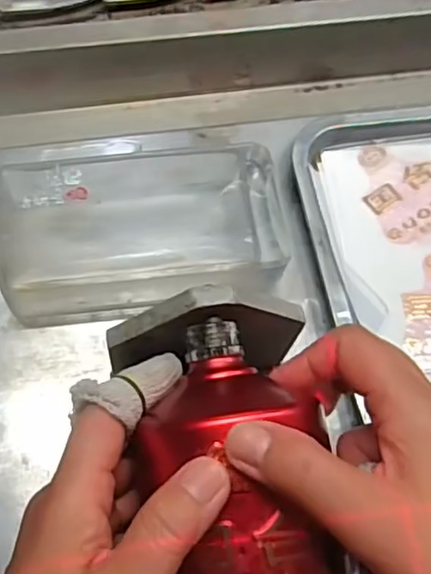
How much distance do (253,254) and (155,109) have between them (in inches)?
7.68

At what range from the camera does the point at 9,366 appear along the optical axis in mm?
383

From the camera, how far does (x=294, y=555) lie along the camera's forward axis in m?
0.237

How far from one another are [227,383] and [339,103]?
326 mm

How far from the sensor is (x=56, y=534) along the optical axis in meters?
0.224

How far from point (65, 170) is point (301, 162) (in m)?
0.162

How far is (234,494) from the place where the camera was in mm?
235

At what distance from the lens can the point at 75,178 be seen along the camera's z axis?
0.388 metres

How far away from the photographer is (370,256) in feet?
1.420

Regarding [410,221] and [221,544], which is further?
[410,221]

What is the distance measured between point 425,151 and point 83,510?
36.3 cm

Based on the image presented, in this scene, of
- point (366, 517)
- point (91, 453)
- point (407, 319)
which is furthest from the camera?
point (407, 319)

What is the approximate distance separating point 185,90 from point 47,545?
0.388 meters

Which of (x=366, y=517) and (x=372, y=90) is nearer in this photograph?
(x=366, y=517)

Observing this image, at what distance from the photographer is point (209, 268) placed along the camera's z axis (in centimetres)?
37.4

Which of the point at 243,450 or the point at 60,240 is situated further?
the point at 60,240

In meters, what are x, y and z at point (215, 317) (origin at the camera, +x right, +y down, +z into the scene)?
(-0.001, 0.013, 0.285)

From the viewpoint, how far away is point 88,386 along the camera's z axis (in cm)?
26.1

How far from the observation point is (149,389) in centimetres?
27.5

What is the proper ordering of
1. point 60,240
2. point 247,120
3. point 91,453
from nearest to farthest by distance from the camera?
point 91,453 < point 60,240 < point 247,120

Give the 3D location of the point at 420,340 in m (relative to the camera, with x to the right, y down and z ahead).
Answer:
(0.126, 0.033, 0.415)

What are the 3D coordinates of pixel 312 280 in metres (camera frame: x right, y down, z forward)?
(0.061, -0.005, 0.425)

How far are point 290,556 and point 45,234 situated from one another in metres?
0.228
